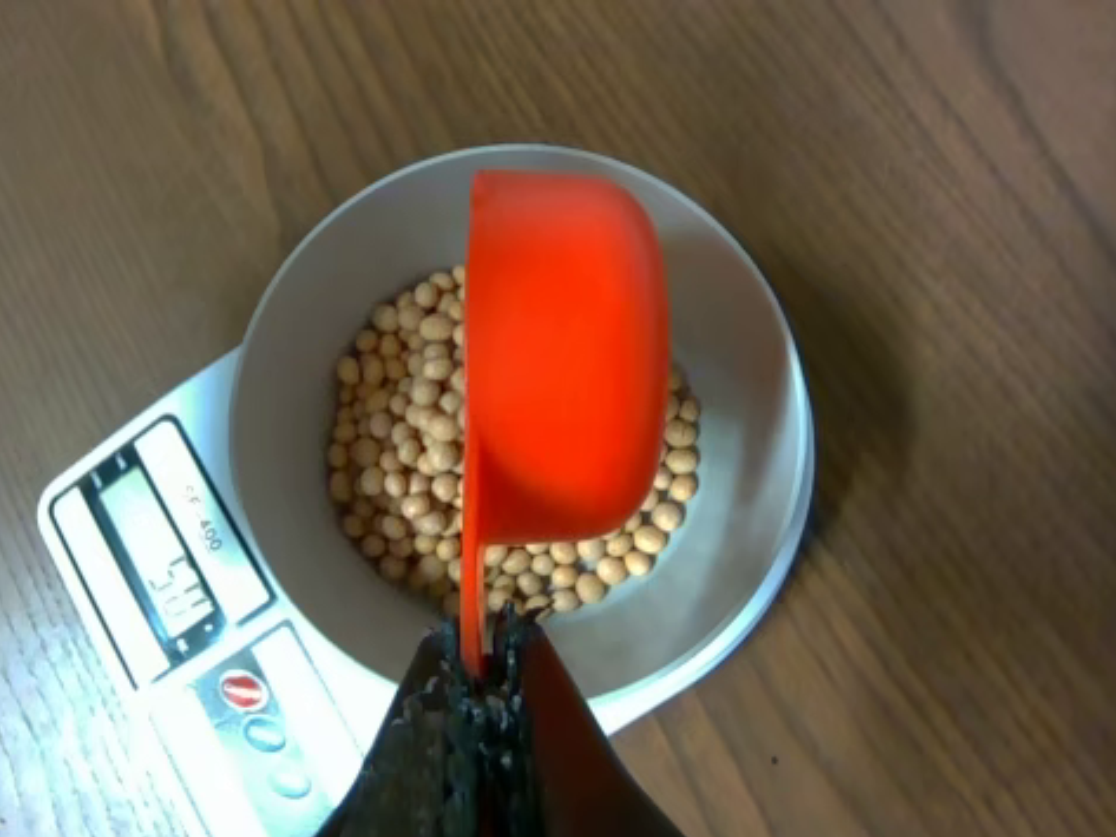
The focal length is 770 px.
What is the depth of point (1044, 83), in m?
0.23
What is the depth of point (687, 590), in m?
0.17
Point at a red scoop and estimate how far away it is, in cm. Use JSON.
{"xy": [567, 302], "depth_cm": 10.0}
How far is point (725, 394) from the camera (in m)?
0.18
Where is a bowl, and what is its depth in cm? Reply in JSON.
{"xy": [671, 621], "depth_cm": 16.1}
